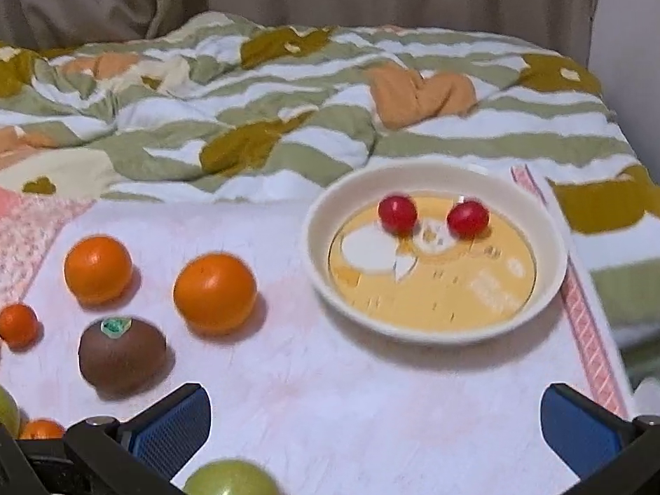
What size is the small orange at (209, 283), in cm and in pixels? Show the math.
Physical size ≈ 5.6 cm
Endpoints: (193, 260), (239, 326)
Size in the image = √((239 - 193)² + (326 - 260)²) = 80 px
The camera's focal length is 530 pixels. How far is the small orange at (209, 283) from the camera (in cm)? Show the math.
Distance = focal length · physical size / size in the image = 530 · 5.6 / 80 = 37.1 cm
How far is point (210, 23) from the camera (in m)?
1.26
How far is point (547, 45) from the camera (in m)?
1.43
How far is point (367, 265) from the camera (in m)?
0.41
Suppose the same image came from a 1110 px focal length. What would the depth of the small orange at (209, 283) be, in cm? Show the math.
Distance = focal length · physical size / size in the image = 1110 · 5.6 / 80 = 77.7 cm
